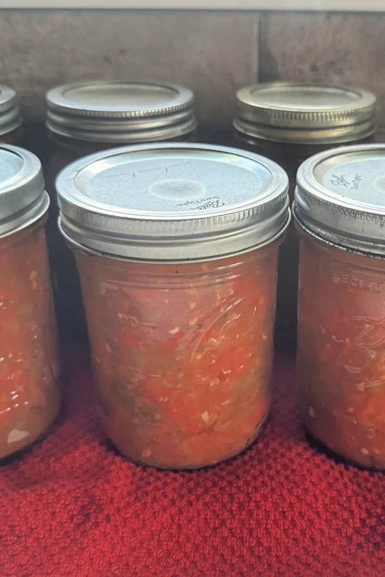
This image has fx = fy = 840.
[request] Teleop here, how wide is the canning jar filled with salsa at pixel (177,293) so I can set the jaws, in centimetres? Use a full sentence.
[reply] The width across the canning jar filled with salsa at pixel (177,293) works out to 7.7 centimetres.
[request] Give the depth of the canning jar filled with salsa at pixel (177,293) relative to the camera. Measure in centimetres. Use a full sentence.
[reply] The z-distance from the camera to the canning jar filled with salsa at pixel (177,293) is 32.1 centimetres.
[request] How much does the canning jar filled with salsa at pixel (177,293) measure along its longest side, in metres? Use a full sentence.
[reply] The span of the canning jar filled with salsa at pixel (177,293) along its longest direction is 0.130 metres.
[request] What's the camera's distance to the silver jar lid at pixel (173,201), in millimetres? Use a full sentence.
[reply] Looking through the camera, the silver jar lid at pixel (173,201) is about 328 millimetres away.
